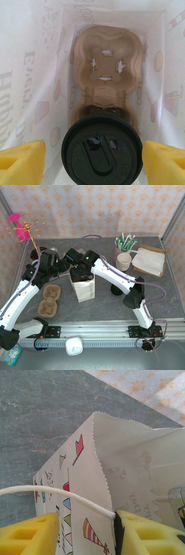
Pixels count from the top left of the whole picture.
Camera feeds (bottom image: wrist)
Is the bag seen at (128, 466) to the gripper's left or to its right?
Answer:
right
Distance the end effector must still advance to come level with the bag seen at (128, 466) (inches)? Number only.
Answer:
4.9
